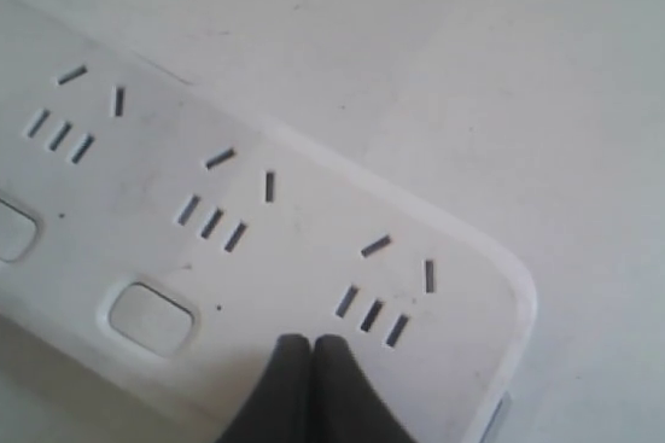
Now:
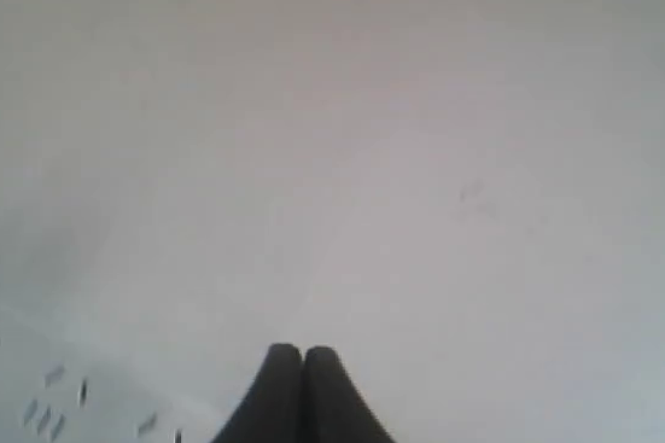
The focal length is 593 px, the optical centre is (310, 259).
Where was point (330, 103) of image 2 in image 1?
out of view
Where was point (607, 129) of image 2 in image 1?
out of view
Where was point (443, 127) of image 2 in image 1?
out of view
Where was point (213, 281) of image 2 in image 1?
out of view
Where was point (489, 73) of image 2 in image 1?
out of view
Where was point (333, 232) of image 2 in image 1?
out of view
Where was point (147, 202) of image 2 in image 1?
out of view
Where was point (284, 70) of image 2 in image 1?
out of view
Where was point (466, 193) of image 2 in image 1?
out of view
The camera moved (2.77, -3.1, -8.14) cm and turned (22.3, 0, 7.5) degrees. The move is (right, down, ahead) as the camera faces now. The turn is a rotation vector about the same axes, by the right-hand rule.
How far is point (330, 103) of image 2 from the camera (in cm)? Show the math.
Match in image 1: out of view, so can't triangulate
Estimated depth ≈ 38.8 cm
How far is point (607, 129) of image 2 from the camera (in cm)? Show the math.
Match in image 1: out of view, so can't triangulate
Estimated depth ≈ 38.2 cm
